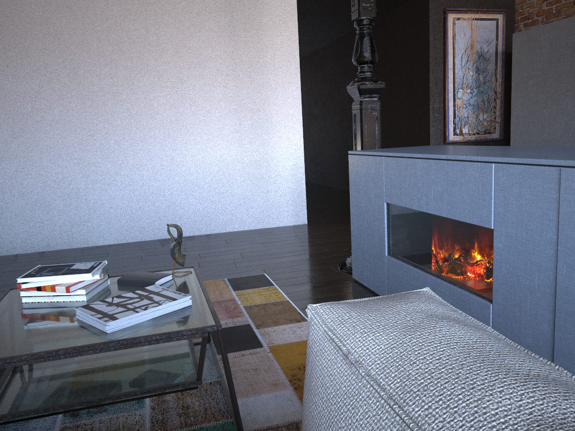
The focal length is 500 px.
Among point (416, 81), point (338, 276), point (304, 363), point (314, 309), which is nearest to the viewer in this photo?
point (314, 309)

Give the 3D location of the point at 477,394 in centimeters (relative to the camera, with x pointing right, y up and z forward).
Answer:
(22, -20, 58)

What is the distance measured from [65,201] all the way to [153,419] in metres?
3.47

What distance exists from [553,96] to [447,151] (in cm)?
270

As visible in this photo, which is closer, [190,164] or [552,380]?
[552,380]

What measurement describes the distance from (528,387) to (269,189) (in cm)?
469

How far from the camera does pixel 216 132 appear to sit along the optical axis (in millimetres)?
4978

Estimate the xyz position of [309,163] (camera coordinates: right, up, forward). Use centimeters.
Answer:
(43, 111, 990)

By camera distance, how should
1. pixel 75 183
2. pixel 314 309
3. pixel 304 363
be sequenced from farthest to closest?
1. pixel 75 183
2. pixel 304 363
3. pixel 314 309

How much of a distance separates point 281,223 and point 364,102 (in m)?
2.25

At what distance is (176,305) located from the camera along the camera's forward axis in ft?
5.42

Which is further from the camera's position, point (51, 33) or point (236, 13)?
point (236, 13)

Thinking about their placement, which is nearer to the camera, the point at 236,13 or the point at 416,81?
the point at 236,13

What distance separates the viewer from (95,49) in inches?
180

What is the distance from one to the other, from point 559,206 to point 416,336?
42.3 inches

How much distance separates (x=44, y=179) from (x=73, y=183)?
25cm

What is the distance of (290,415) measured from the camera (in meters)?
1.72

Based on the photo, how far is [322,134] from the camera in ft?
29.5

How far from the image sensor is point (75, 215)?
4730 mm

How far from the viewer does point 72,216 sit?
186 inches

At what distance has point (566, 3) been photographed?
502cm

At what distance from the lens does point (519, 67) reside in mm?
4777

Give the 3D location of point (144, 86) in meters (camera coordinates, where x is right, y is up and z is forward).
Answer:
(-1.36, 1.26, 4.73)
